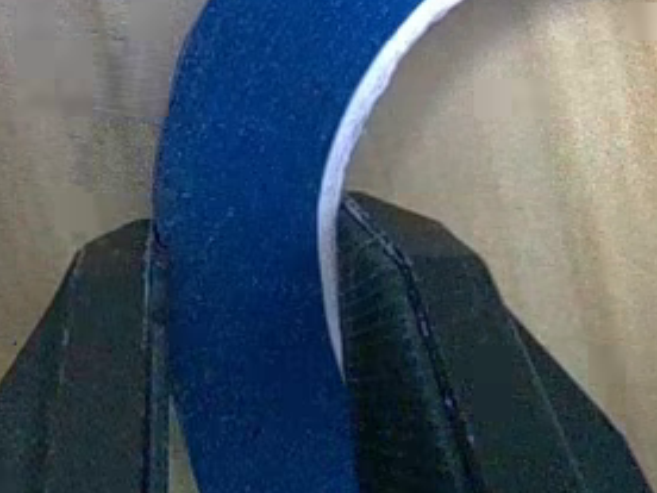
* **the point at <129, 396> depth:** 2.7 in
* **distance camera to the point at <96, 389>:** 2.7 in
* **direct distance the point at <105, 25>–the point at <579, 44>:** 2.3 in
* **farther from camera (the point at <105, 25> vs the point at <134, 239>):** the point at <105, 25>
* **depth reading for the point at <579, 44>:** 4.8 in
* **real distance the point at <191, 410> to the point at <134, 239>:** 0.9 in
